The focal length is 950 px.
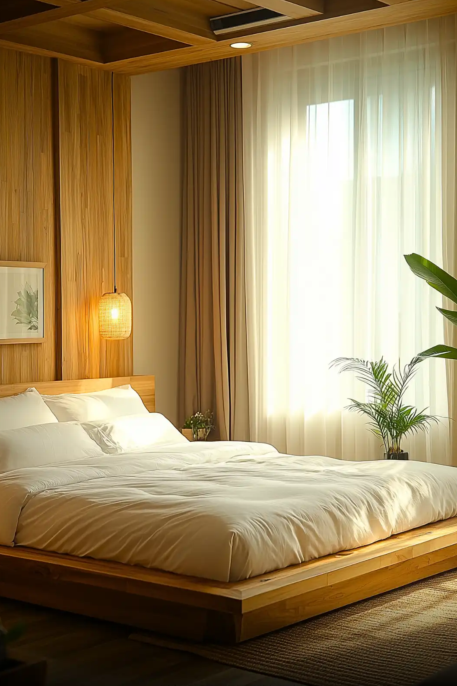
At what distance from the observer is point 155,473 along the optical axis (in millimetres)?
4641

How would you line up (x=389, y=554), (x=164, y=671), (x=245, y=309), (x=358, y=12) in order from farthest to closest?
(x=245, y=309) → (x=358, y=12) → (x=389, y=554) → (x=164, y=671)

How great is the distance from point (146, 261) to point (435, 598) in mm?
3437

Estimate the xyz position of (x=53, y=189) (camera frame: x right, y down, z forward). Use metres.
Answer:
(-1.09, -0.96, 5.94)

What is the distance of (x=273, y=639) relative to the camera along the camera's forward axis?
3612 millimetres

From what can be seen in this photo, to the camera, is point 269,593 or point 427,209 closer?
point 269,593

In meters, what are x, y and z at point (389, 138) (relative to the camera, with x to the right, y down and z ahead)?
(1.03, -1.31, 6.06)

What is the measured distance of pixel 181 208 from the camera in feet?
23.2

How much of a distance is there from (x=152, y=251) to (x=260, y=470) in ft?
8.42

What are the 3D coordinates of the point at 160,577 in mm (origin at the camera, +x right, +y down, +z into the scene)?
(-263, 911, 3673)

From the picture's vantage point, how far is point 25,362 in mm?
5735

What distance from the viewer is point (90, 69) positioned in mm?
6145

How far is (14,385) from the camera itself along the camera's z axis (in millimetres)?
5495

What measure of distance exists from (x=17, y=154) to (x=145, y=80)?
56.7 inches

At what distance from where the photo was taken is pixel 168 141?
22.8ft

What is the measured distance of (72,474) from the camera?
4.49 m

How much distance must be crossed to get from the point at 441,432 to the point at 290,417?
3.63 feet

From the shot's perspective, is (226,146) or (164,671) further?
(226,146)

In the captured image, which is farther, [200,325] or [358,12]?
[200,325]

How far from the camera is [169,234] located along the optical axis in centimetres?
698

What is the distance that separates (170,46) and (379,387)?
244cm

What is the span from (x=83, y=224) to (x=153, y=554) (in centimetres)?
291

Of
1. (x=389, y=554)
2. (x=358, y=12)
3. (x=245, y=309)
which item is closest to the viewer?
(x=389, y=554)
